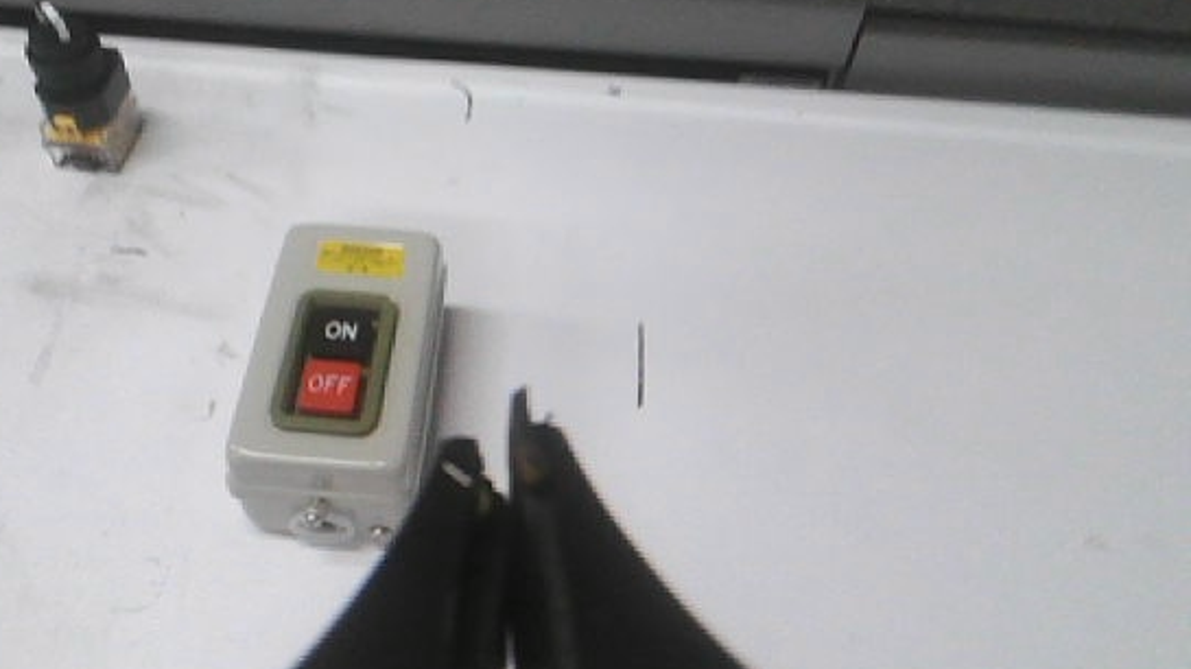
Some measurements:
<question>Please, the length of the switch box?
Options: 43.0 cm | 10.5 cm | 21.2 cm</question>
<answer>10.5 cm</answer>
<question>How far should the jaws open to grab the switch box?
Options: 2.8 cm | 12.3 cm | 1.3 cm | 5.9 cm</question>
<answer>5.9 cm</answer>
